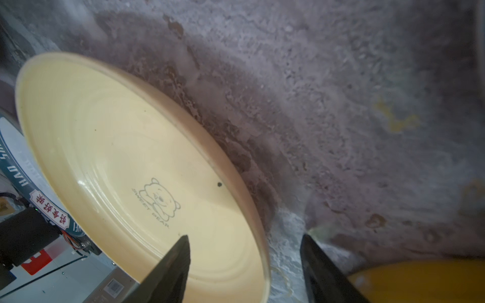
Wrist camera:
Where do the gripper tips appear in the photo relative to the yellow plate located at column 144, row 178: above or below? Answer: below
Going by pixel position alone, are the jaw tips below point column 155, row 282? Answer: no
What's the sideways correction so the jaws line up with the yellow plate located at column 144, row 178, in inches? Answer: 3.0 in to the left
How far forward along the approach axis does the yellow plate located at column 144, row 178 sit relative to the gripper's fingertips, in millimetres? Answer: roughly 47 mm
